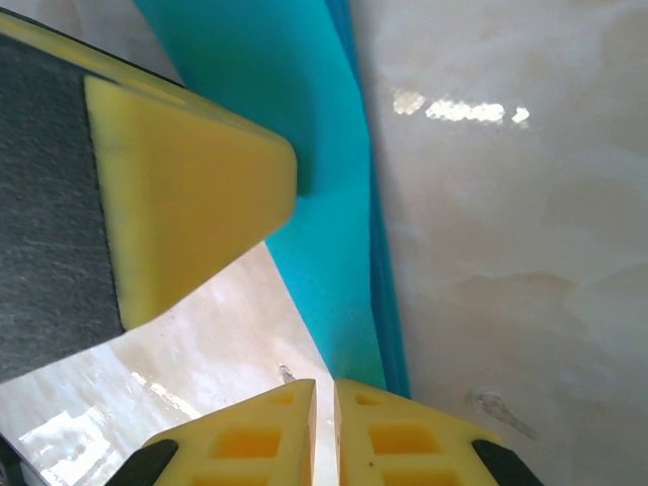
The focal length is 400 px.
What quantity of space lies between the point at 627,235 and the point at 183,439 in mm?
77

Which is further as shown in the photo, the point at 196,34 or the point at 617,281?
the point at 196,34

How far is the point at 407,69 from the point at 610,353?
2.35 inches

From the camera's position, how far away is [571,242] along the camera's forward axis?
6.4 centimetres

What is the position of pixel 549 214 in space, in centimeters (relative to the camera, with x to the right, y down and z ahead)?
(3.7, -0.5, 6.5)

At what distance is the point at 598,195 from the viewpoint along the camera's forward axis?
6.1cm

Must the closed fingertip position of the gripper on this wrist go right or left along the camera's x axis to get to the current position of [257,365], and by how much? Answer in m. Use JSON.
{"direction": "left", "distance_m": 0.020}

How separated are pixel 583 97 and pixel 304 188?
5.3 cm

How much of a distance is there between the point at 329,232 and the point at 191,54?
5.6 cm

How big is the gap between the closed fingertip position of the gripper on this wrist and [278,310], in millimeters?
25

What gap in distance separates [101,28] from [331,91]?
0.078 meters

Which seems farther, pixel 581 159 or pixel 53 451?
pixel 53 451

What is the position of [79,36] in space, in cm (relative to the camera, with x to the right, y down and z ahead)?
(-7.3, -6.3, 11.7)

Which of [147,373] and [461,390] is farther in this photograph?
[147,373]

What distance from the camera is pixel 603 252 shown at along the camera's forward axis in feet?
0.205

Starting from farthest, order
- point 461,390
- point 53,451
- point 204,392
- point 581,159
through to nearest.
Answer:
point 53,451
point 204,392
point 461,390
point 581,159

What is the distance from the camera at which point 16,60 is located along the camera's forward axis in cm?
3.6

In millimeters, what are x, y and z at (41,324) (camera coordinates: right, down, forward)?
(-33, 9, 46)

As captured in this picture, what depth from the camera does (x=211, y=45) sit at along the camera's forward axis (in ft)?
0.300

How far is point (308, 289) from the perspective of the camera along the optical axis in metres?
0.094

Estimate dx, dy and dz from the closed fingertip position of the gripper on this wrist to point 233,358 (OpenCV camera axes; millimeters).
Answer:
(-28, -2, 27)

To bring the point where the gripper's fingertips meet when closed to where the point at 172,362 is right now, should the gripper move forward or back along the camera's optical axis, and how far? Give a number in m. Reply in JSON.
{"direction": "forward", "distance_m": 0.046}

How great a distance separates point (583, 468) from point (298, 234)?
0.072 m

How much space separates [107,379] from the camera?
0.563ft

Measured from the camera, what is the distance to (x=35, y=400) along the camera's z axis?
0.235 metres

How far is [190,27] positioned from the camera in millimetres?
93

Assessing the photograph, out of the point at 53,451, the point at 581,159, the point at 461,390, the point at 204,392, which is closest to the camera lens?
the point at 581,159
